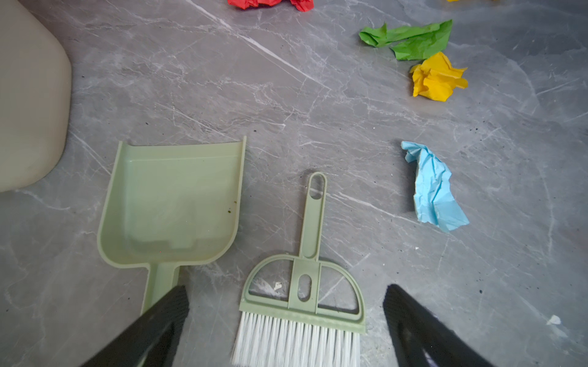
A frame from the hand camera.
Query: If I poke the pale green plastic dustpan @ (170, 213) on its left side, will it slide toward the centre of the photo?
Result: yes
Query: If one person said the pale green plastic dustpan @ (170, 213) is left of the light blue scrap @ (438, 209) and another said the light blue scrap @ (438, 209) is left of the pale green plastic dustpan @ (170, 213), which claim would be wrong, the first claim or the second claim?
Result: the second claim
